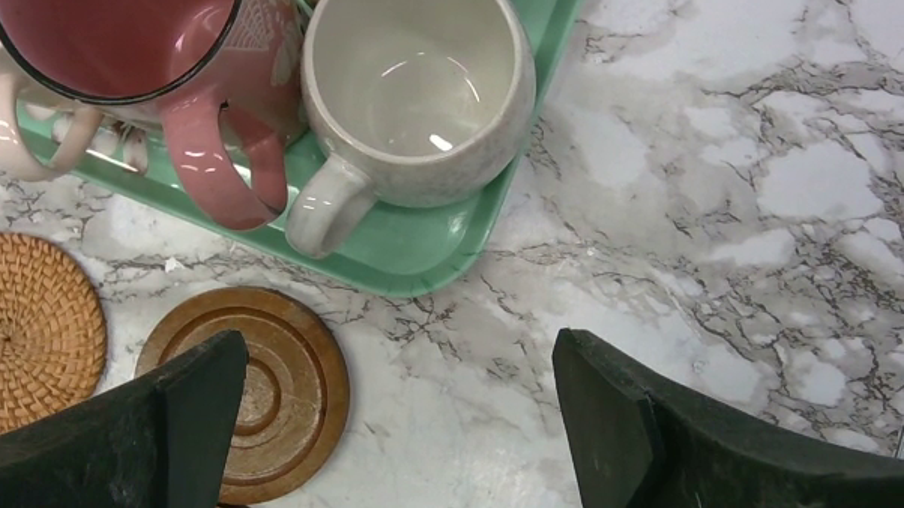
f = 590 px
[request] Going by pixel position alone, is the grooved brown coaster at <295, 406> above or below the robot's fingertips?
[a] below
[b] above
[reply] [a] below
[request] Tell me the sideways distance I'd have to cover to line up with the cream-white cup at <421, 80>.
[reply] right 0.7 cm
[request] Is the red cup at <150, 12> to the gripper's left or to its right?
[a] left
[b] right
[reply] [a] left
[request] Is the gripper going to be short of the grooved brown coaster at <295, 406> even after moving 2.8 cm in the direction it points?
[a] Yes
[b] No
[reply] [a] Yes
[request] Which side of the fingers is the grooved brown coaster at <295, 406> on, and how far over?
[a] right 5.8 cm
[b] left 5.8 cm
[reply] [b] left 5.8 cm
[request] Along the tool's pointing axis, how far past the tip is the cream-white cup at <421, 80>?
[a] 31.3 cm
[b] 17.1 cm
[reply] [b] 17.1 cm
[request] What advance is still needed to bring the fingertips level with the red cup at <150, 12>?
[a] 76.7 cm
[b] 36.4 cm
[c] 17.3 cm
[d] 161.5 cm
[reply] [c] 17.3 cm
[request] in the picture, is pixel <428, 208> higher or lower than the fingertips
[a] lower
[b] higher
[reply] [b] higher
